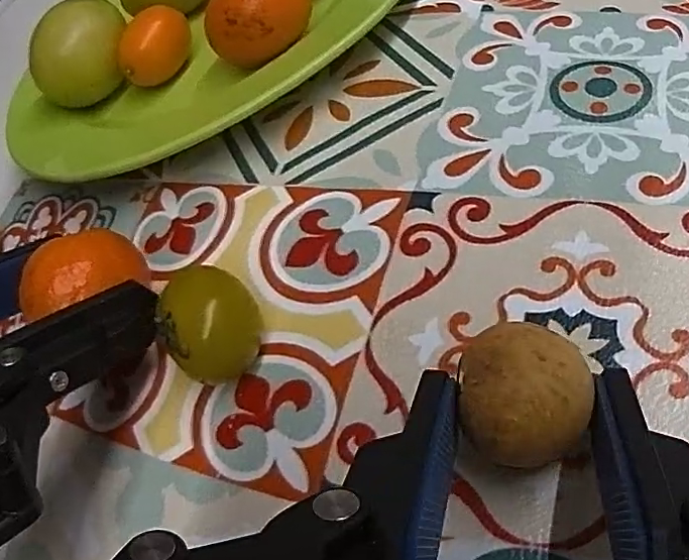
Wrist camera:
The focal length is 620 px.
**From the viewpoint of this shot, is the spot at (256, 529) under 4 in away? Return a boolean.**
False

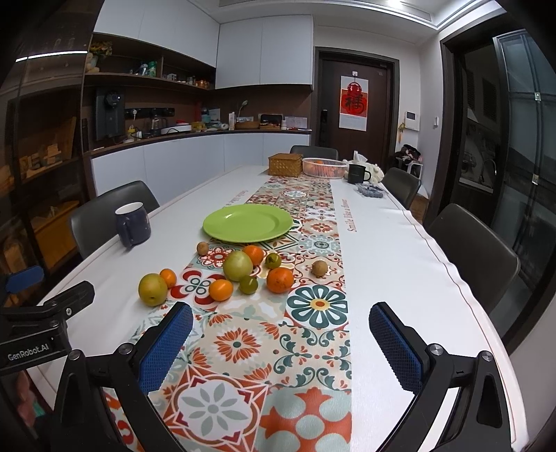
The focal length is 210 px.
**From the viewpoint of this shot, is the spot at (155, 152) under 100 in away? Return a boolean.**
True

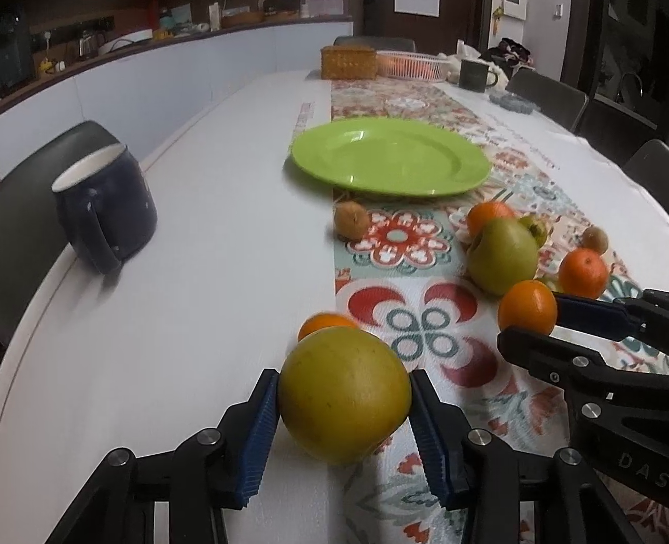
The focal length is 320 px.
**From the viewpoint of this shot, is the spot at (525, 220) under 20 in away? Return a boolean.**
True

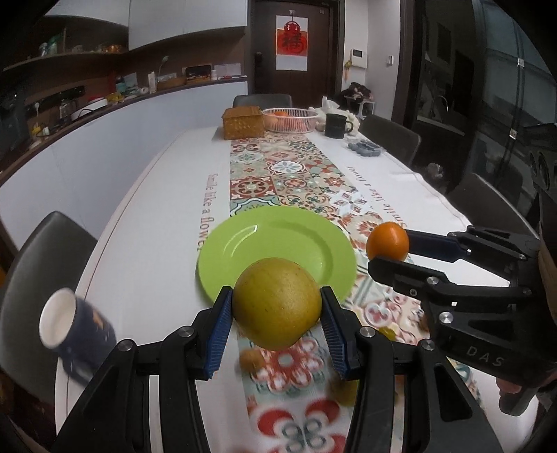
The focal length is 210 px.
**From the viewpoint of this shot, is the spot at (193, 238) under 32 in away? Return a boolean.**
True

